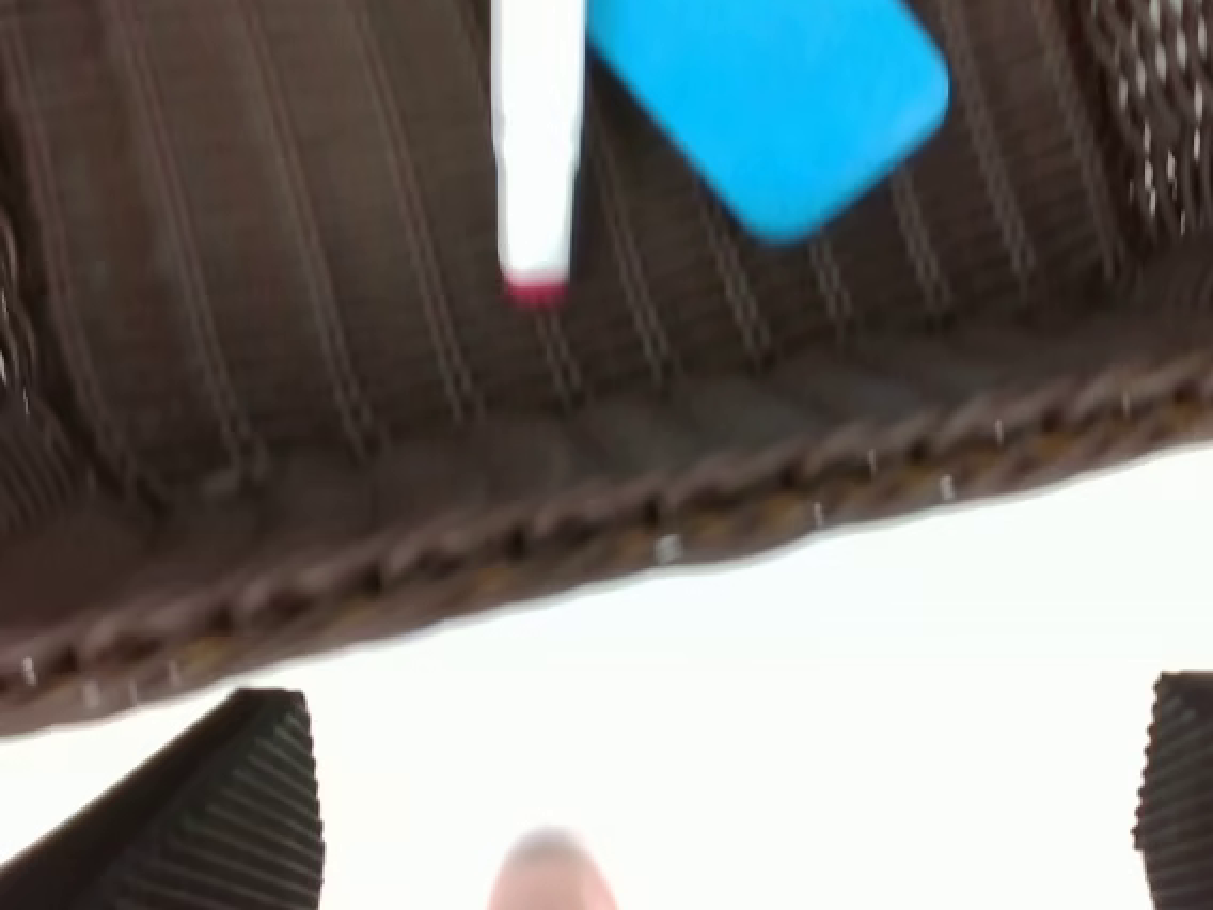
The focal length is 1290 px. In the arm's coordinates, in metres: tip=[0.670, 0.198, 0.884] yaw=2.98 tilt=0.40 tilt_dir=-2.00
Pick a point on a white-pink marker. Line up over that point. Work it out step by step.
White-pink marker: pixel (537, 88)
Going straight down, the gripper lands at: (625, 529)
Offset right in the image ≈ -0.018 m
Offset up in the image ≈ 0.087 m
Image right, in the arm's axes = (cos(yaw), sin(yaw)) = (cos(2.98), sin(2.98)) = (-0.987, 0.161)
Image up, in the arm's axes = (-sin(yaw), cos(yaw)) = (-0.161, -0.987)
Move = offset right * image right + offset up * image up = -0.018 * (-0.987, 0.161) + 0.087 * (-0.161, -0.987) = (0.004, -0.089) m
Goal = tip + move = (0.670, 0.198) + (0.004, -0.089) = (0.674, 0.109) m
Distance to move = sqrt(0.004^2 + (-0.089)^2) = 0.089 m
Lined up before the move (within 0.02 m)? 0.089 >= 0.02, so no
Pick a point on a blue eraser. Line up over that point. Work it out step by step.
Blue eraser: pixel (737, 56)
Going straight down, the gripper lands at: (625, 529)
Offset right in the image ≈ 0.020 m
Offset up in the image ≈ 0.094 m
Image right, in the arm's axes = (cos(yaw), sin(yaw)) = (cos(2.98), sin(2.98)) = (-0.987, 0.161)
Image up, in the arm's axes = (-sin(yaw), cos(yaw)) = (-0.161, -0.987)
Move = offset right * image right + offset up * image up = 0.020 * (-0.987, 0.161) + 0.094 * (-0.161, -0.987) = (-0.035, -0.090) m
Goal = tip + move = (0.670, 0.198) + (-0.035, -0.090) = (0.635, 0.108) m
Distance to move = sqrt((-0.035)^2 + (-0.090)^2) = 0.097 m
Lined up before the move (within 0.02 m)? 0.097 >= 0.02, so no
